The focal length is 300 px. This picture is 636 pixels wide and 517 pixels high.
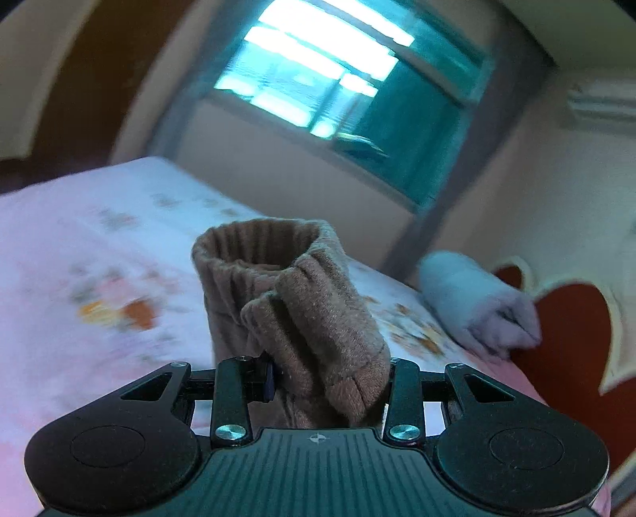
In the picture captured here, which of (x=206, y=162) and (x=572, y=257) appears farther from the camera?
(x=206, y=162)

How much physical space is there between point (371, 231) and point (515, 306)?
3.558 ft

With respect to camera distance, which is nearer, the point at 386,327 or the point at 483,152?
the point at 386,327

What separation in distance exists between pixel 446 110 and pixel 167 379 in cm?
230.3

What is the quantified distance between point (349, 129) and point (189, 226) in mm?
1430

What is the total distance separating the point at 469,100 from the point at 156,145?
2038 millimetres

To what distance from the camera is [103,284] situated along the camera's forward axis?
0.37m

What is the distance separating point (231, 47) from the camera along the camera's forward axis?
1276mm

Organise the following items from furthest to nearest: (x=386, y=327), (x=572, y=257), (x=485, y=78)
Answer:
(x=485, y=78)
(x=572, y=257)
(x=386, y=327)

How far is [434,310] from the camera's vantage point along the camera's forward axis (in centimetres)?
131.7

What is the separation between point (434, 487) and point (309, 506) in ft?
0.08

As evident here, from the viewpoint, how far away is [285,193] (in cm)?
172.5

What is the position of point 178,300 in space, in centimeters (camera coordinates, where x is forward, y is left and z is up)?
(45.4, 23.0, -4.5)

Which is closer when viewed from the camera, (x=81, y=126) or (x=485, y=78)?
(x=81, y=126)

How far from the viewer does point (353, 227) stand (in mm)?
1887

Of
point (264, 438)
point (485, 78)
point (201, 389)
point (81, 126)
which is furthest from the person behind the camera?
point (485, 78)

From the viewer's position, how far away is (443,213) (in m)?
1.86

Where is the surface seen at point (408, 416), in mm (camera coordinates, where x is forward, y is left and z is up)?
(69, -23, -37)

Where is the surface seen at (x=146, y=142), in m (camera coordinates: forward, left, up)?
(1.344, 0.952, 0.728)

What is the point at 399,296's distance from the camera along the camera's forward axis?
1269 mm

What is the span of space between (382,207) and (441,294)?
0.83m

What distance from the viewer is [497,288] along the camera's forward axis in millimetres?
1030

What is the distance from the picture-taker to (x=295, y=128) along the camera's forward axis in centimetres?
161.9
